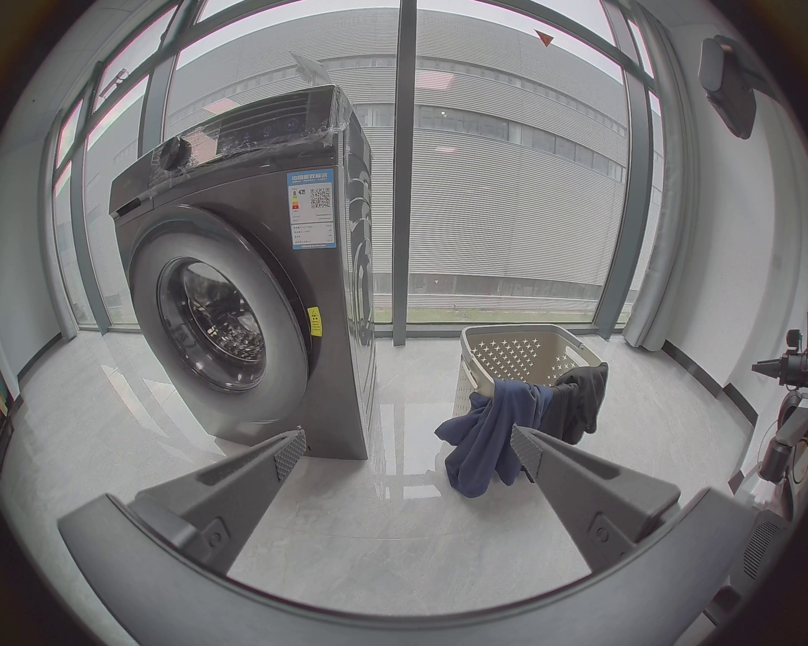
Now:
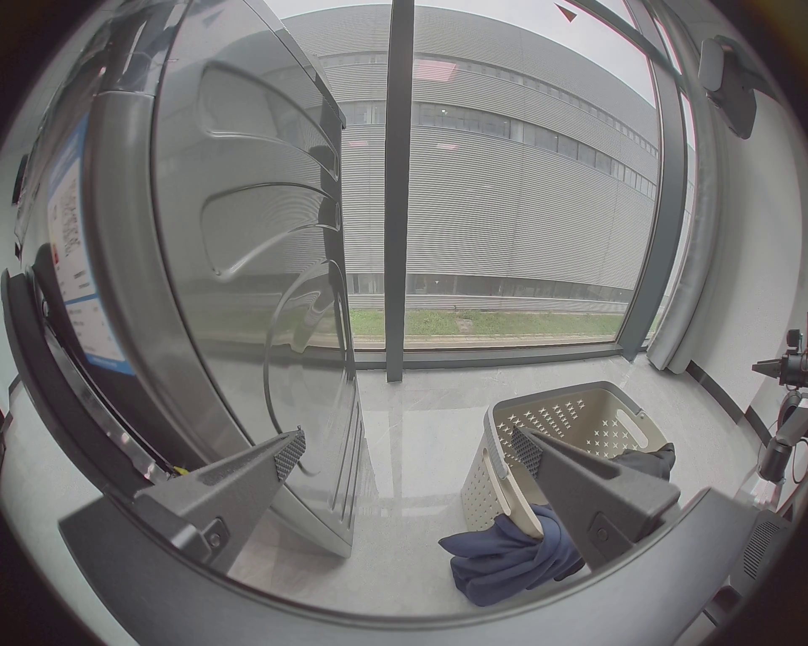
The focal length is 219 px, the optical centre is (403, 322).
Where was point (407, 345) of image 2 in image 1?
[409, 321]
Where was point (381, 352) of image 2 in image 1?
[389, 324]
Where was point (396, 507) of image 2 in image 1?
[402, 427]
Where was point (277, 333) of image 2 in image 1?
[357, 260]
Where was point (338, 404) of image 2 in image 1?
[368, 328]
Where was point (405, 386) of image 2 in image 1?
[408, 349]
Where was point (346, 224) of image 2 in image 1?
hidden
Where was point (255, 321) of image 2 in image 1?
[354, 251]
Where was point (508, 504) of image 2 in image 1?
[476, 382]
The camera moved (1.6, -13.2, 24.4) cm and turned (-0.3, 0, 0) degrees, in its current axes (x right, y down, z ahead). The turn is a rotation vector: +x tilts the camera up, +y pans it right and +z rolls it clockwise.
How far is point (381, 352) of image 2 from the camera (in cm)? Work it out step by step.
Same point in image 1: (389, 324)
Lens distortion: small
Corrected for the turn = (389, 324) rotated by (0.3, 0, 0) degrees = (389, 323)
Disparity in y = 323 − 352 = -29 px
Pixels from centre = 323 − 322 = 1 px
Depth = (focal length × move down − pixels from centre × move ahead) ÷ disparity = (219 × (-13.2) − 1 × 24.4) ÷ (-29) = (-2890.8 − 24.4) ÷ (-29) = -2915.2 ÷ (-29) = 100.5 cm
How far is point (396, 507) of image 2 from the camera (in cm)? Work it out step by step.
Same point in image 1: (402, 427)
Lens distortion: too large to triangulate
Estimated depth ≈ 47.3 cm
